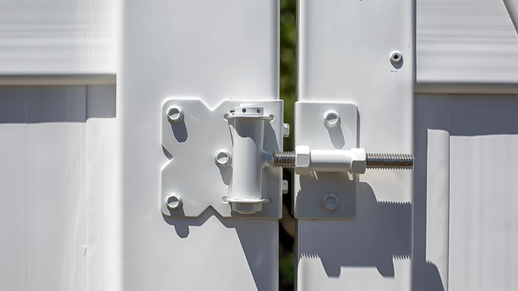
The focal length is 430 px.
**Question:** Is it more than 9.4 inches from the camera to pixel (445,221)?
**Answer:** yes

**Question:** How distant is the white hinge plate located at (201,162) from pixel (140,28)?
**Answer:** 4.8 inches

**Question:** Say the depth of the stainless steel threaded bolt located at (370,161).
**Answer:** 13.2 inches

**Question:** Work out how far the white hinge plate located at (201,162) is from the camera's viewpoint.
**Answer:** 13.7 inches

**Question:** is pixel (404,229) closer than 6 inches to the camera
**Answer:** no

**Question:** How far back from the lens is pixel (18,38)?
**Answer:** 14.7 inches

